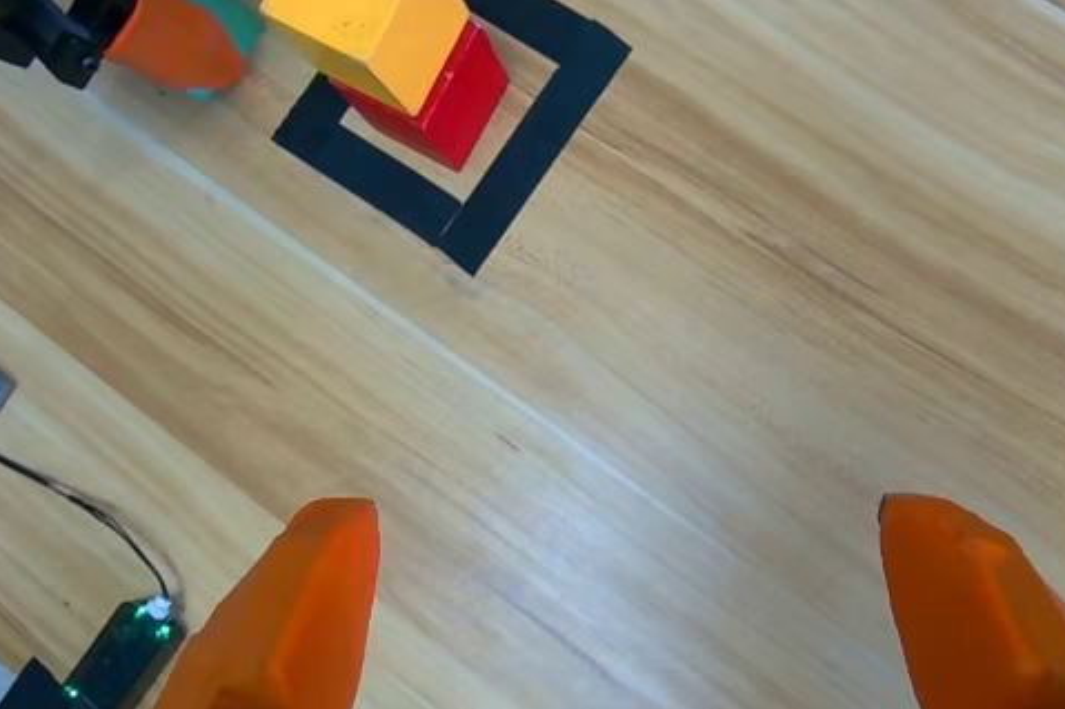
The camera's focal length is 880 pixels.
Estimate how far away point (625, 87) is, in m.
0.319
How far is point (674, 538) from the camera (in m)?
0.312
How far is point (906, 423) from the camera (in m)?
0.300
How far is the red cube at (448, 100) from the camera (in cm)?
31.8
